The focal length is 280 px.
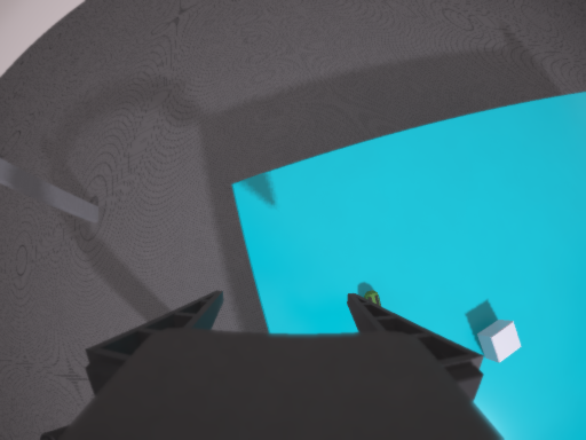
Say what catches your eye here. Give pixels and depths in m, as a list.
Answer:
- block [499,340]: 0.182 m

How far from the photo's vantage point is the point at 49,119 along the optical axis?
157.5 cm

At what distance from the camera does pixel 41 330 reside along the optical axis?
1.100 metres

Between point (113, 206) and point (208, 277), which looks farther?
point (113, 206)

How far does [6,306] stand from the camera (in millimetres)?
1196

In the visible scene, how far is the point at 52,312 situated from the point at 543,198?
6.357 ft

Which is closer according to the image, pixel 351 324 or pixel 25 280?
pixel 351 324

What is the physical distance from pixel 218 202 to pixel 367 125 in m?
0.702

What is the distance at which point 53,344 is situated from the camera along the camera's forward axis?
3.502 feet

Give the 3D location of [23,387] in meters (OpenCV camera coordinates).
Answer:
(-1.806, 1.124, 1.020)

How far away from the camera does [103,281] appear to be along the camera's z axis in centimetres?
111.2

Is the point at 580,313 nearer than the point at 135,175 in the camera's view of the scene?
Yes

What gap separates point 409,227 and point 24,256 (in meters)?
2.153

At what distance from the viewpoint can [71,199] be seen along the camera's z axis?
3.378ft

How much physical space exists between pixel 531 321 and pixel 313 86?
125.2cm

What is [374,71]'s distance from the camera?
1.193 m

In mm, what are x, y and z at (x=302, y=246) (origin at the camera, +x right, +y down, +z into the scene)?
(9, 25, 258)

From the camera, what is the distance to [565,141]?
0.240 m
